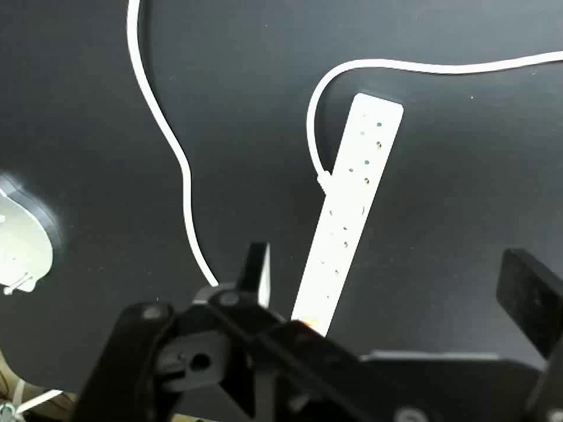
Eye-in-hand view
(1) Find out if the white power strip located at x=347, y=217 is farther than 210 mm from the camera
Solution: yes
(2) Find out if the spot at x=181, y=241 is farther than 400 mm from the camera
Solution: yes
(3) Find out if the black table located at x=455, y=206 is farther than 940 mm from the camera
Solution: no
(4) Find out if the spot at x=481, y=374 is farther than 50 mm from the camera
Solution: yes
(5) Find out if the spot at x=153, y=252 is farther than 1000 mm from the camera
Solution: no
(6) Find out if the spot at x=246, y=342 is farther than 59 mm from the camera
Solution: yes
